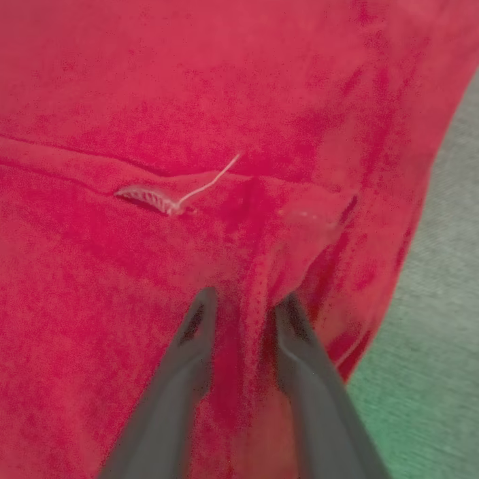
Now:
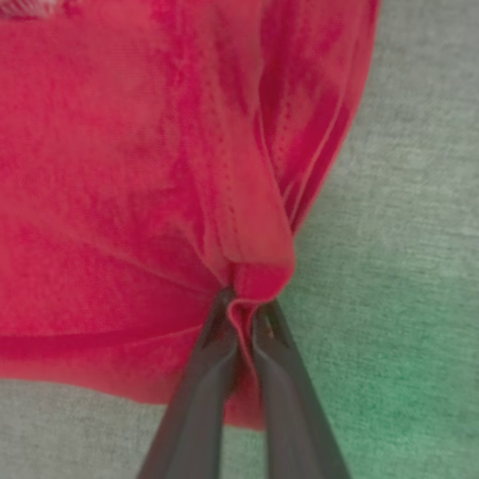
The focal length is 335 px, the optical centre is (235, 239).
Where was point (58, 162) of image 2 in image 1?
[135, 317]
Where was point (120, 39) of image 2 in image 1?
[212, 242]
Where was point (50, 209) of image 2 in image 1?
[115, 351]
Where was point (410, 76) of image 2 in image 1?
[418, 317]
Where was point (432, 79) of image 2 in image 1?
[434, 323]
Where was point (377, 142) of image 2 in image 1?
[388, 362]
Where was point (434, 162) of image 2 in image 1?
[429, 389]
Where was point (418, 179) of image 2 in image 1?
[415, 400]
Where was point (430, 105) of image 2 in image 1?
[430, 343]
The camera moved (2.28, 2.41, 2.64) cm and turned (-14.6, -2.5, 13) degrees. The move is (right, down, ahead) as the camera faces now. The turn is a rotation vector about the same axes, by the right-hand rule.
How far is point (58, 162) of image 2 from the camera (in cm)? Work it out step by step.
Match in image 1: (135, 317)
Lens distortion: small
Corrected for the turn = (135, 317) rotated by (14.6, 2.5, -13) degrees = (163, 248)
Parallax in x = 163 - 58 = 105 px
Pixels from centre = 163 - 235 = -72 px
Depth = (focal length × move right - pixels from centre × move ahead) / parallax = (335 × 2.28 - (-72) × 2.64) / 105 = (763.8 - (-190.08)) / 105 = 953.88 / 105 = 9.1 cm
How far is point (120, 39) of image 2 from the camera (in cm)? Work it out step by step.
Match in image 1: (212, 242)
Lens distortion: small
Corrected for the turn = (212, 242) rotated by (14.6, 2.5, -13) degrees = (218, 159)
Parallax in y = 159 - 39 = 120 px
Pixels from centre = 159 - 239 = -80 px
Depth = (focal length × move down - pixels from centre × move ahead) / parallax = (335 × 2.41 - (-80) × 2.64) / 120 = (807.35 - (-211.2)) / 120 = 1018.55 / 120 = 8.5 cm
